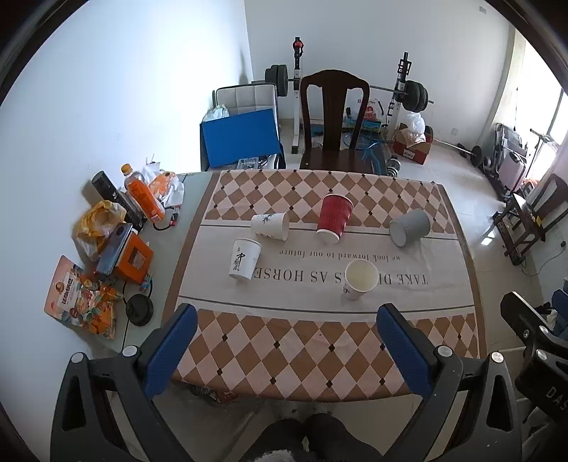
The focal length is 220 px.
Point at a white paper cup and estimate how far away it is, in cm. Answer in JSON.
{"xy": [245, 249], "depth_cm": 50.4}
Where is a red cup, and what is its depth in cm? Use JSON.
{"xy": [334, 215], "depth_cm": 54.0}
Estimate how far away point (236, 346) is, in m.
0.44
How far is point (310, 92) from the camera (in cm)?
195.9
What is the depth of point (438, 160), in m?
1.97
